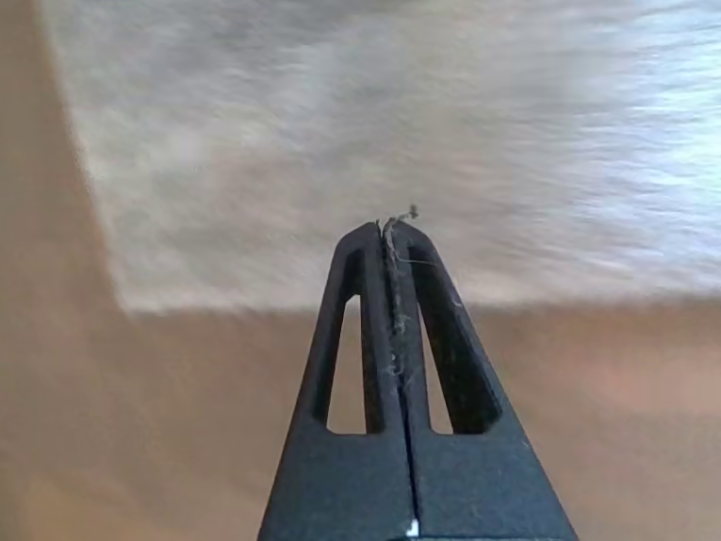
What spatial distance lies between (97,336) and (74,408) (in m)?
0.08

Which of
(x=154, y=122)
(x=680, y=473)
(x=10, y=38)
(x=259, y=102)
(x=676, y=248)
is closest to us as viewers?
(x=676, y=248)

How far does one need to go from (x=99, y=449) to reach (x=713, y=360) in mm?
410

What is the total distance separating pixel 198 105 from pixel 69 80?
10.0 cm

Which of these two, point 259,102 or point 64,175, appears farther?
point 64,175

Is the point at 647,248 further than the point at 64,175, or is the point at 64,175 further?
the point at 64,175

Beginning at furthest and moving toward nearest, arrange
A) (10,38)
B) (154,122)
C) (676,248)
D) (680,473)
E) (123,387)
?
(123,387) > (10,38) > (154,122) > (680,473) > (676,248)

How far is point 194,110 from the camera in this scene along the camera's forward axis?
11.81 inches

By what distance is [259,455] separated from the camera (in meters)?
0.37

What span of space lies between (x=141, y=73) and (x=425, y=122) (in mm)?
160

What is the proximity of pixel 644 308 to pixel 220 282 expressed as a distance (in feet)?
0.68

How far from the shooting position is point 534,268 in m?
0.24

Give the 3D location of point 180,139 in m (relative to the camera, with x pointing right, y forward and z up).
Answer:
(-0.094, 0.310, 0.068)

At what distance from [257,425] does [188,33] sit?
0.22 metres

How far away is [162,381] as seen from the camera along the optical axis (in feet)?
1.27

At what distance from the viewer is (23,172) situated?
15.42 inches

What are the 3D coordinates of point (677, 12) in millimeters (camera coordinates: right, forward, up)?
(99, 193, 81)

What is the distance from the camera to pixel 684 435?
0.24 metres

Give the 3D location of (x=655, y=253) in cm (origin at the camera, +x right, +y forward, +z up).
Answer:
(10.4, 21.8, 0.6)

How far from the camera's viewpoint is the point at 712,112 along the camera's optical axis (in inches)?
7.76

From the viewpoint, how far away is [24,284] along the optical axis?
0.43m

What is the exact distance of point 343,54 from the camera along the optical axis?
0.828ft
